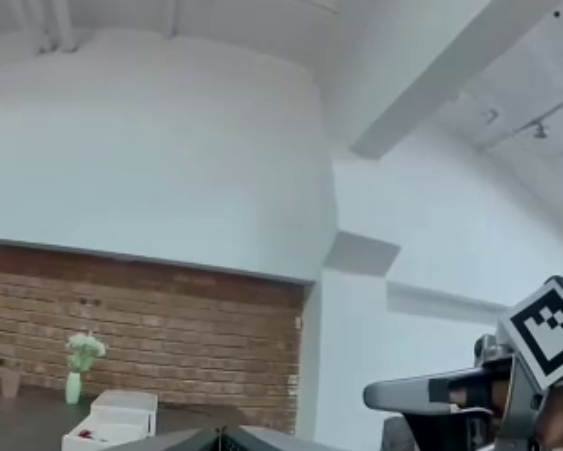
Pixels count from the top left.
Let me know whether pixel (x=285, y=285) is farther from the camera than 90 centimetres. (Y/N)
Y
What is the distance between the camera and pixel (x=210, y=299)? Round it. Spell it out.
one hundred thirty centimetres
If I'm looking through this camera, how far away is the distant box seen at (x=111, y=422)? Round it. Spell it out.
fifty-seven centimetres
